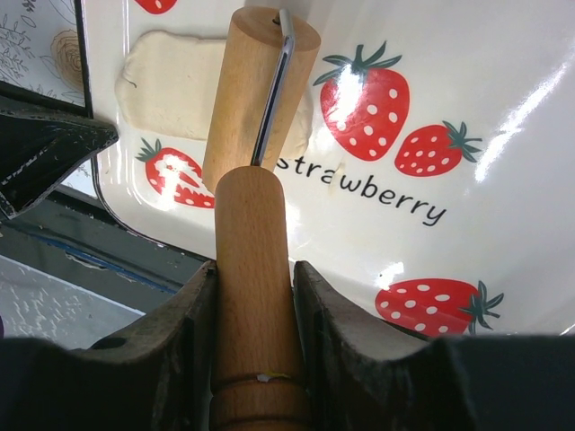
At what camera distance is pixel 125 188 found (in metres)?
0.288

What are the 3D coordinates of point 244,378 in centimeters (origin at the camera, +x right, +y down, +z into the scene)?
(-1.2, 4.4, 10.3)

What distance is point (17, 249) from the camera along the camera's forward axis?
0.381 m

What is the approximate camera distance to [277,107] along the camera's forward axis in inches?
6.48

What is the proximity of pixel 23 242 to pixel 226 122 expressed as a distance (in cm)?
30.7

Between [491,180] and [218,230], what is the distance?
16.4 centimetres

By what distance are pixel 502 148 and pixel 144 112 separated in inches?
8.18

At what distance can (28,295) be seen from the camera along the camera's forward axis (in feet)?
1.465

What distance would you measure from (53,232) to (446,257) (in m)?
0.340

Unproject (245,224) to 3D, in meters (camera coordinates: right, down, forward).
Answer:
(-0.015, 0.003, 0.135)

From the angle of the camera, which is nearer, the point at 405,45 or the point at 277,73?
the point at 277,73

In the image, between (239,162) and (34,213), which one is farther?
(34,213)

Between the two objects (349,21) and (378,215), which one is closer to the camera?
(349,21)

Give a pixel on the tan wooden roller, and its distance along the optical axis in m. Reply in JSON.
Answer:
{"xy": [260, 99], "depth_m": 0.174}

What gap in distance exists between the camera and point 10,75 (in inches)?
9.75

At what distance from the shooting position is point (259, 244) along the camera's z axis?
0.131 m

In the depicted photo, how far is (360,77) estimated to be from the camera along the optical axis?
0.201 meters

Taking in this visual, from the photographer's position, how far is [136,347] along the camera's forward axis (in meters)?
0.067
